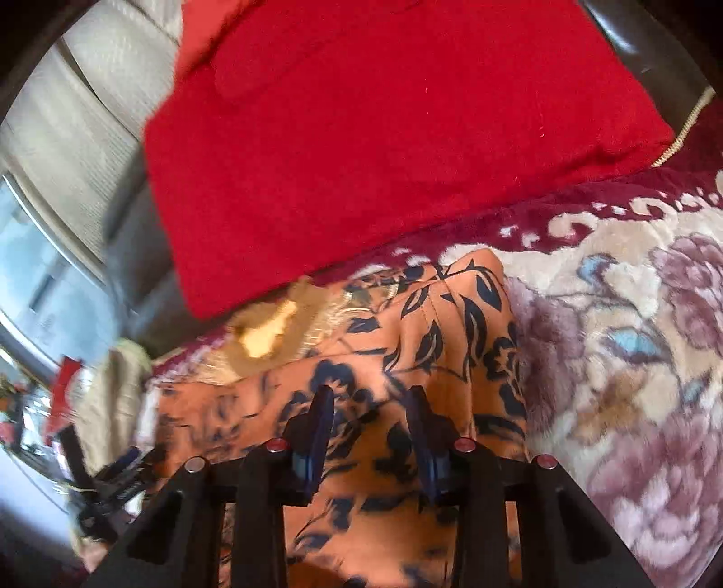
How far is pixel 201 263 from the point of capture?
14.84 inches

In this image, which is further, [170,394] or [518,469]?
[170,394]

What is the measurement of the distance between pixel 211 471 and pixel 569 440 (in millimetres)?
165

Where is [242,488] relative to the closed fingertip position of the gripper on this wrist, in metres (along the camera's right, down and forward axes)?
(-0.033, 0.008, -0.072)

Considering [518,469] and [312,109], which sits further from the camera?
[312,109]

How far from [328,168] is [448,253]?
160mm

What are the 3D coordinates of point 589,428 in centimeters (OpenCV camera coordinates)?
(12.3, 6.1, 10.3)

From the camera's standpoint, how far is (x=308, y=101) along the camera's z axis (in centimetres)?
24.8

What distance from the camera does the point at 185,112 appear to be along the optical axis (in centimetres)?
30.2

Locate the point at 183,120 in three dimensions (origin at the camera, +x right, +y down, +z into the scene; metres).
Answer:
(-0.306, -0.331, 0.308)

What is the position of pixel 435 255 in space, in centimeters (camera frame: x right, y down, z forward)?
(7.0, -5.8, 26.0)

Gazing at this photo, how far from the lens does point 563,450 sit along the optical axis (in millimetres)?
108

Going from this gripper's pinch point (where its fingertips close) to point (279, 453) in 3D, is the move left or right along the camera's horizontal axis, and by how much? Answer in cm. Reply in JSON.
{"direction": "left", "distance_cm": 2.5}

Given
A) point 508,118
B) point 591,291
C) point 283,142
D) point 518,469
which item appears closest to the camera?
point 518,469

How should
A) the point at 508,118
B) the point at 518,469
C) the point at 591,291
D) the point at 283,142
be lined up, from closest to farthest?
the point at 518,469, the point at 591,291, the point at 508,118, the point at 283,142

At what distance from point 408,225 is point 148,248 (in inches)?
24.59

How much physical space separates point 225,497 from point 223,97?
0.47 metres

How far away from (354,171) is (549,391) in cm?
26.7

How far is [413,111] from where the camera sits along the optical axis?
0.22m

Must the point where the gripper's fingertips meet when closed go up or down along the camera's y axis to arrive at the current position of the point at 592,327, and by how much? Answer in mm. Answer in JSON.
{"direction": "up", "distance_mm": 29}

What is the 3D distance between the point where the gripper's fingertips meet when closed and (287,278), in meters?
0.25

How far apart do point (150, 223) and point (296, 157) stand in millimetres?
471

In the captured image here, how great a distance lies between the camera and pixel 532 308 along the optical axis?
17.2cm

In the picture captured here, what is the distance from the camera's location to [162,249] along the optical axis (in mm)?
501

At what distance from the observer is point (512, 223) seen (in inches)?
8.99

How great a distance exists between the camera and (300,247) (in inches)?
12.74
